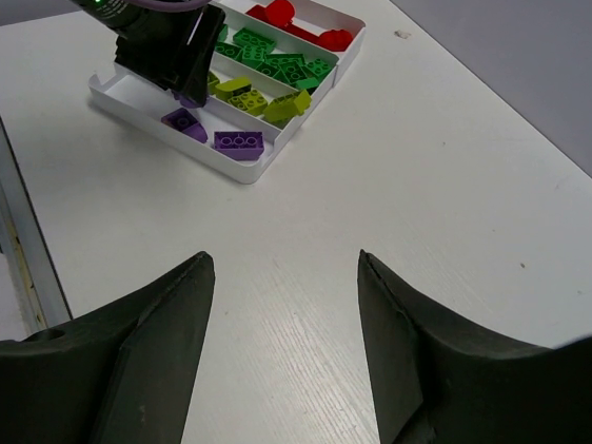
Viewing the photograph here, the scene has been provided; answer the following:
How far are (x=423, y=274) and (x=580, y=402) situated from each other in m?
0.472

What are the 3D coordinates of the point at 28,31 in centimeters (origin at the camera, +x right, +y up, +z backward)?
(-41.5, 29.6, -63.6)

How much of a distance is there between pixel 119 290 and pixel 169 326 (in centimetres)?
37.3

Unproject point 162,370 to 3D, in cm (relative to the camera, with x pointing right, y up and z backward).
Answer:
(-3.2, -3.5, -9.8)

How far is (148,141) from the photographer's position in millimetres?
547

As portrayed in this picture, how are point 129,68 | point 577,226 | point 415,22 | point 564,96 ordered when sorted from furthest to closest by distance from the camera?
point 415,22 → point 564,96 → point 577,226 → point 129,68

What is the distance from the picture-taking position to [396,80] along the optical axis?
0.674 meters

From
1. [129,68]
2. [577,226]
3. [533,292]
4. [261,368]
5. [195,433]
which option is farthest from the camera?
[577,226]

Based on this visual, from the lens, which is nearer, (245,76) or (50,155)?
(50,155)

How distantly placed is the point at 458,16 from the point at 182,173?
0.539 meters

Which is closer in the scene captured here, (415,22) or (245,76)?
(245,76)

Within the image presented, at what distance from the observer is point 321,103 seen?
62.4 centimetres

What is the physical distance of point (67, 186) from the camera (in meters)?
0.497

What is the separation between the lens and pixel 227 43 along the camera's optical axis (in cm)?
63.5

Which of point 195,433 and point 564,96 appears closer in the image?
point 195,433

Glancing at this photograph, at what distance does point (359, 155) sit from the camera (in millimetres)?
577

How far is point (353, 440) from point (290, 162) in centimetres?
33.6

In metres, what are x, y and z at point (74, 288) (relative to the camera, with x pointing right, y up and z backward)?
(-0.232, -0.069, -0.433)

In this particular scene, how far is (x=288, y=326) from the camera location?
0.438 meters

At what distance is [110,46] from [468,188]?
58.0 centimetres

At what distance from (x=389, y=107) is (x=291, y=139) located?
175 mm

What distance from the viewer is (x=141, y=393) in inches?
3.37

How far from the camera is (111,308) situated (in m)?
0.094
